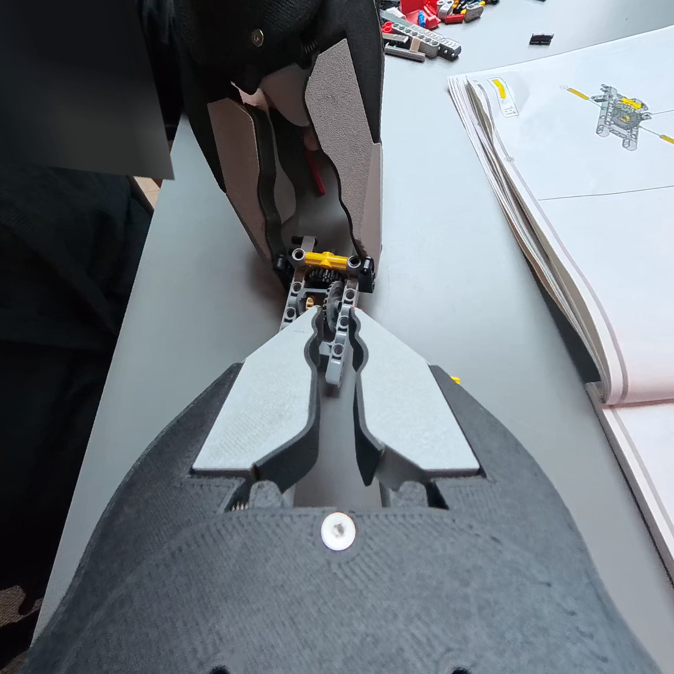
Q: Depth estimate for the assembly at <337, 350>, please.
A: 154 mm or so.
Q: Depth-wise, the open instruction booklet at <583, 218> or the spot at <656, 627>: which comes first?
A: Should be the spot at <656, 627>.
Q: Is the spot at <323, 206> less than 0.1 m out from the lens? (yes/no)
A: no
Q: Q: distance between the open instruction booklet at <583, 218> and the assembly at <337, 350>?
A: About 159 mm, straight-line.
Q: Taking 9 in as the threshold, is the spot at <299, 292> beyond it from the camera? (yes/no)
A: no
